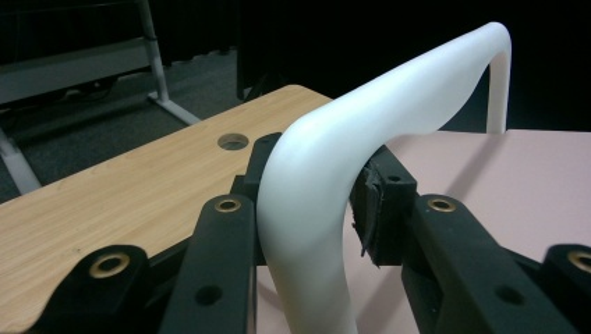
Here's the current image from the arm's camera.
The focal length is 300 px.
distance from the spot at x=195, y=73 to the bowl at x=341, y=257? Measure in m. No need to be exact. not in this picture
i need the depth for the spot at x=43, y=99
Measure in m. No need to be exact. 1.7 m
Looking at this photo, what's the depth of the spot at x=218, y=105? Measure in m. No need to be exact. 1.9 m
